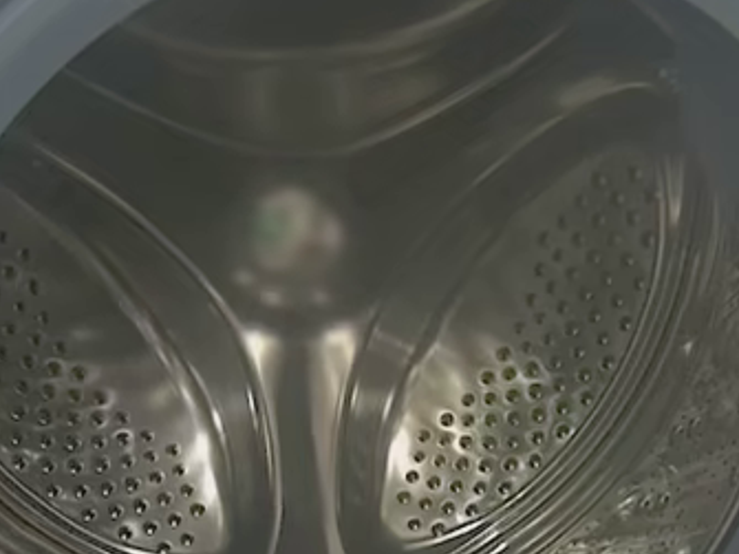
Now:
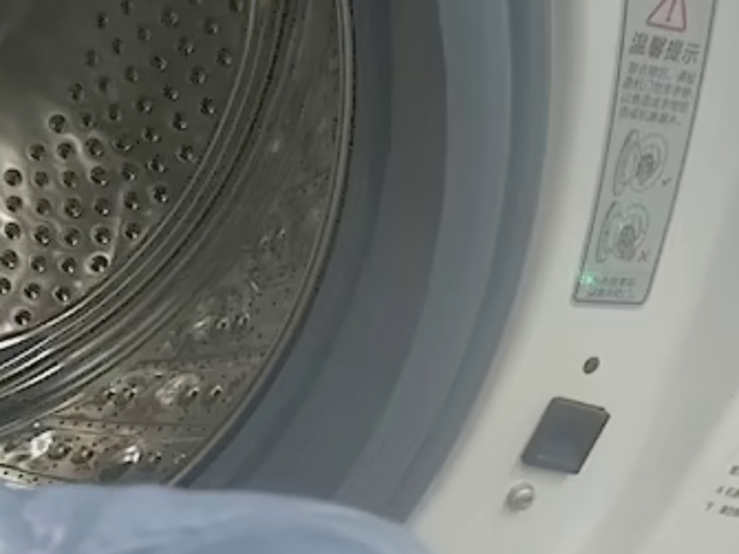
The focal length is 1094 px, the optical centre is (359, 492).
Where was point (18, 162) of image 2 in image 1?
[470, 387]
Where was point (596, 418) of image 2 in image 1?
out of view
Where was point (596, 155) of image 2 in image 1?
out of view
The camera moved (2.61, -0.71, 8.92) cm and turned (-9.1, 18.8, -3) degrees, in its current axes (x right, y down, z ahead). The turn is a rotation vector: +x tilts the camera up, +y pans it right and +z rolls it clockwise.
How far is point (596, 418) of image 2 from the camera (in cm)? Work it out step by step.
In image 1: out of view, so can't triangulate
Estimated depth: about 30.4 cm
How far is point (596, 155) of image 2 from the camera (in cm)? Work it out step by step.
In image 1: out of view, so can't triangulate
Estimated depth: about 25.2 cm
